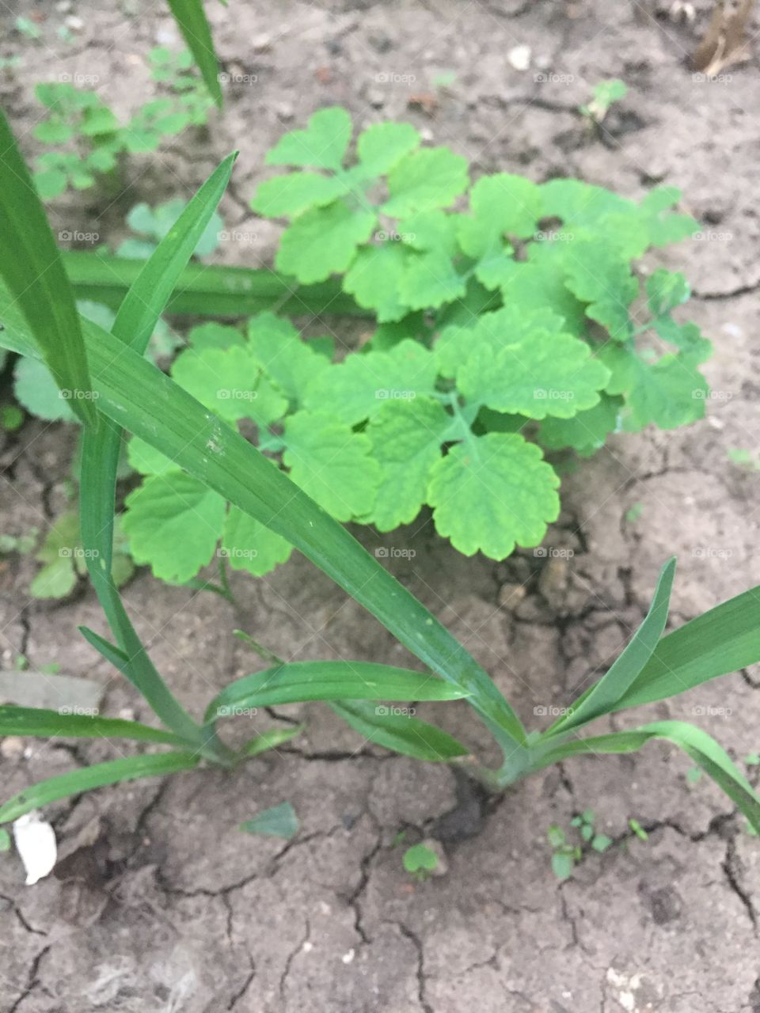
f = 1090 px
**Of the grass blade near <108, 445> and the spot at pixel <83, 135>, which is a longer way from the camera?**
the spot at pixel <83, 135>

**What's the spatial distance between the celandine seedling near <437, 351> and the spot at pixel <83, 135>?**
about 20.1 centimetres

**Given 75 centimetres, is the small rock near <35, 846> nearer the camera than that? Answer yes or no.**
yes

**Depth reading at the celandine seedling near <437, 351>?**
about 35.7 centimetres

**Give me the direct distance from the grass blade near <108, 445> to the small rock near <35, 846>.**
about 14.6 centimetres

**Let me know the depth of the spot at pixel <456, 825>.**
about 35.3 centimetres

**What's the camera's distance to the spot at pixel <746, 483>?**
about 40.2 centimetres

**How far back from the lens is the spot at pixel <404, 395>?**
about 35.3 centimetres

